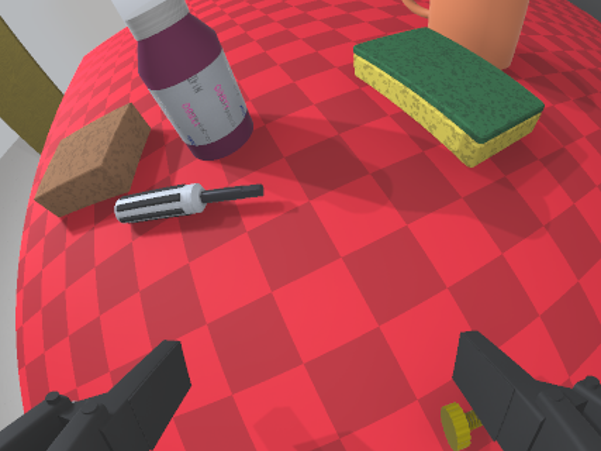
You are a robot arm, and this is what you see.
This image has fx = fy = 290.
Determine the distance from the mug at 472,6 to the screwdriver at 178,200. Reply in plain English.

It's about 236 mm.

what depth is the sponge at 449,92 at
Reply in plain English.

Roughly 139 mm.

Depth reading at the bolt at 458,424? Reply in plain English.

74 mm.

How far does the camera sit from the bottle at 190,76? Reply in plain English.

Somewhere near 127 mm.

